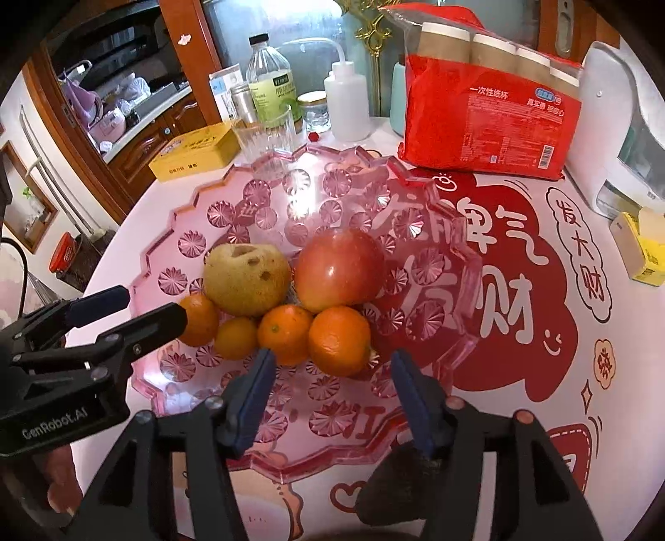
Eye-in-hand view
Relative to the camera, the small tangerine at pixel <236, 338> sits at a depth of 6.9 inches.
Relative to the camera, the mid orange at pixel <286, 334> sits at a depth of 6.6 inches.
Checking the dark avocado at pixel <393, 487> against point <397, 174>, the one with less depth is the dark avocado at pixel <393, 487>.
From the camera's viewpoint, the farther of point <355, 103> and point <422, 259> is point <355, 103>.
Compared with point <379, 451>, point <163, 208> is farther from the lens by 9.4 inches.
